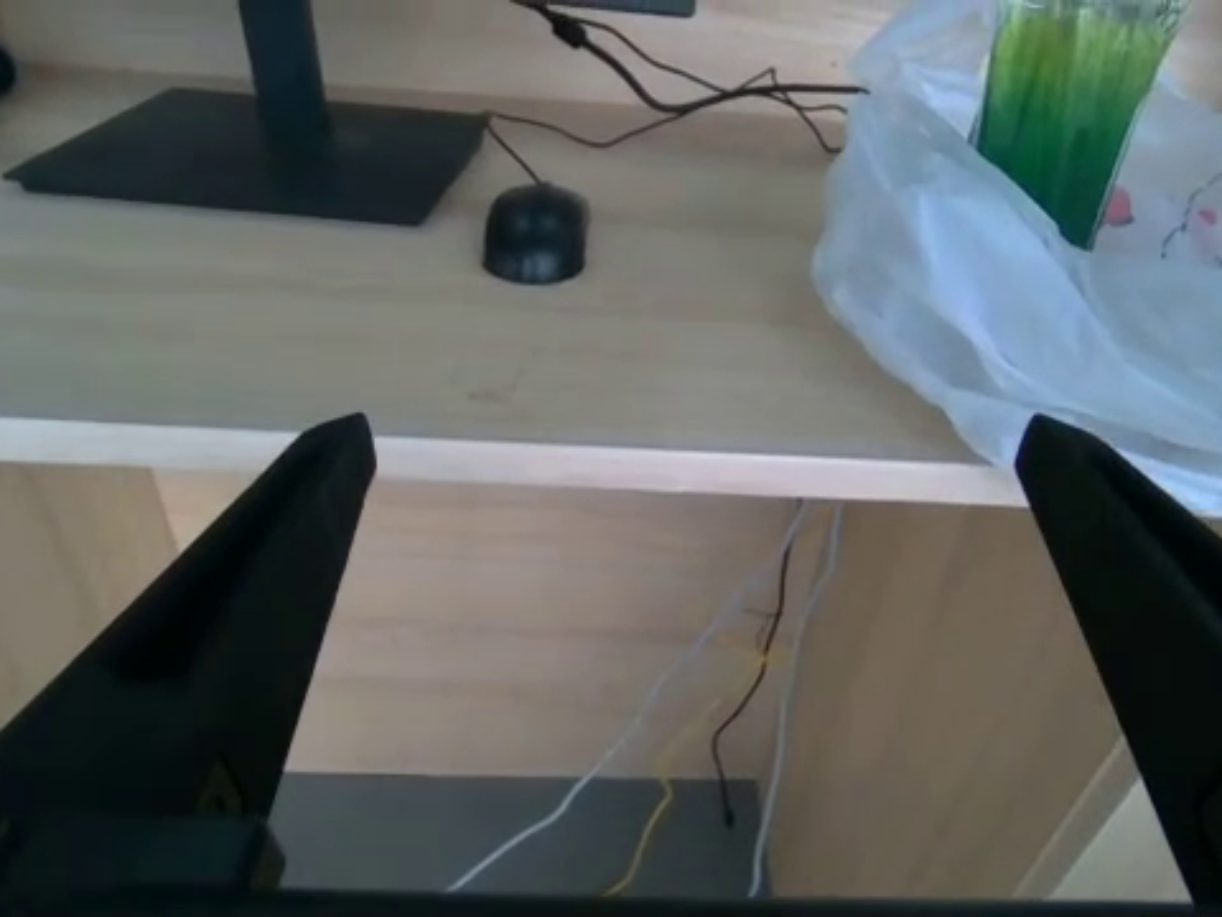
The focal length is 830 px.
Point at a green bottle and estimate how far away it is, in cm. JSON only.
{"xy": [1070, 103], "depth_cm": 30.5}
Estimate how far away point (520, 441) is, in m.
0.292
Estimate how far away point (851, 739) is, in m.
0.810
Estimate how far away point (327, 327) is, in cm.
35.0
